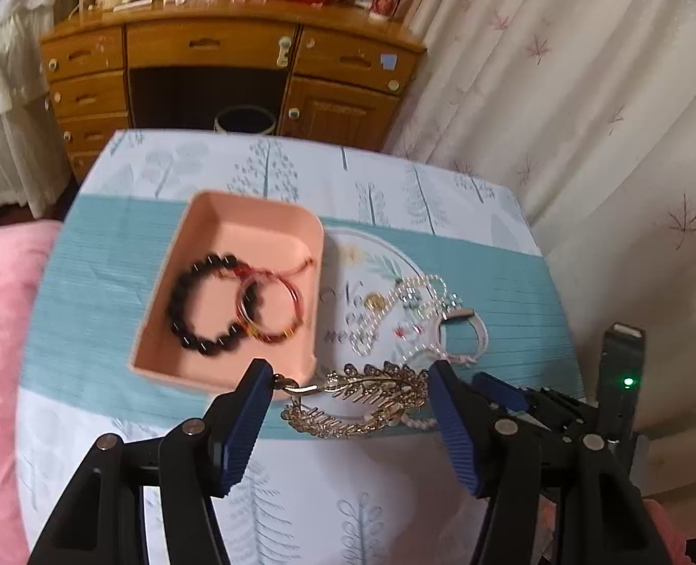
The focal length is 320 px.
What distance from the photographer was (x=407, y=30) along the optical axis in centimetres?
80.5

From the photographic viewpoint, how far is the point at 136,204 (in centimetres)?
29.5

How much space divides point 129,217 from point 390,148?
88.7cm

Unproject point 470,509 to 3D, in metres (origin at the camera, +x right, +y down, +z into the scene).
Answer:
(0.118, 0.222, 0.233)

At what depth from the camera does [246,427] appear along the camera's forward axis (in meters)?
0.087

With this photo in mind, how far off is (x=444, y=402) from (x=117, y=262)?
315mm

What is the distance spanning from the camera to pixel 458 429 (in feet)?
0.268

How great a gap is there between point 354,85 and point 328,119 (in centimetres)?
14.3

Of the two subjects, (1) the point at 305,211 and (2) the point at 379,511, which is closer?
(2) the point at 379,511

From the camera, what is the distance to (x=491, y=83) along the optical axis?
1.673ft

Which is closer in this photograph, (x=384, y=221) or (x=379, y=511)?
(x=379, y=511)

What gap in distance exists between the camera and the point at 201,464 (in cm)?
6.7

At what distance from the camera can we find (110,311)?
235 mm

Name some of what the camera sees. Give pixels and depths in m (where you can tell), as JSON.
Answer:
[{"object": "wooden dresser", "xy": [227, 79], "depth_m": 0.842}, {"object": "red string bracelet", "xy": [273, 310]}, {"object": "black bead bracelet", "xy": [206, 310]}, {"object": "pink tray", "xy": [263, 218], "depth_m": 0.310}, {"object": "gold leaf hair comb", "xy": [360, 403]}]

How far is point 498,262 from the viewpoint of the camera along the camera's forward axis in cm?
40.9

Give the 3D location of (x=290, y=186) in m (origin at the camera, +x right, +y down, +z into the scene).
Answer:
(-0.070, -0.116, 0.367)

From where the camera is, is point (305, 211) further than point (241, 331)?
Yes

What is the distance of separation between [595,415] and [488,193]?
0.429 m
